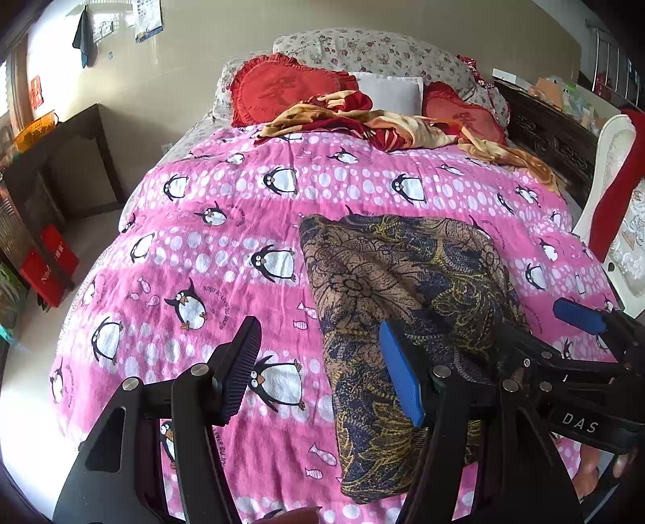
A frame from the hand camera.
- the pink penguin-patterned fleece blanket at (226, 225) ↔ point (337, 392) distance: 24.2 cm
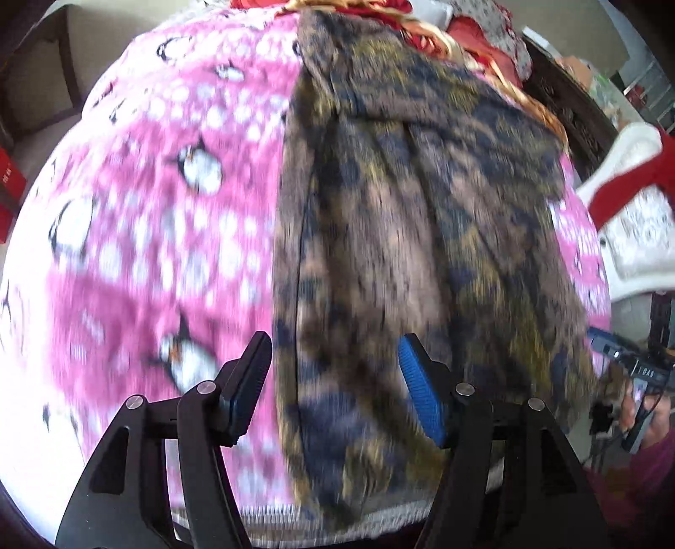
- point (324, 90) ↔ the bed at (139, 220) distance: 21.0 cm
